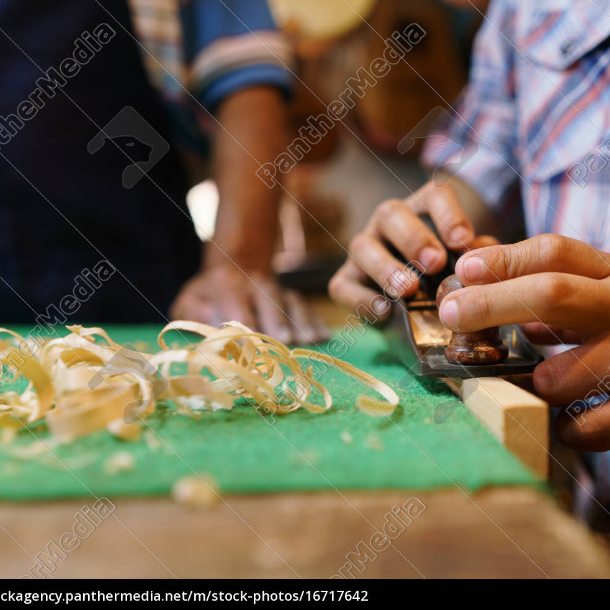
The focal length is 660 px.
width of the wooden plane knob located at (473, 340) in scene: 3.3 cm.
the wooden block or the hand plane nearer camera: The wooden block.
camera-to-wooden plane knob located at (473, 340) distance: 38.8 cm.
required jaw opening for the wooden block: 2.7 cm.
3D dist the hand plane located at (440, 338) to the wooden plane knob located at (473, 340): 5.5 cm.
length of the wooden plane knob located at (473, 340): 5.4 cm.
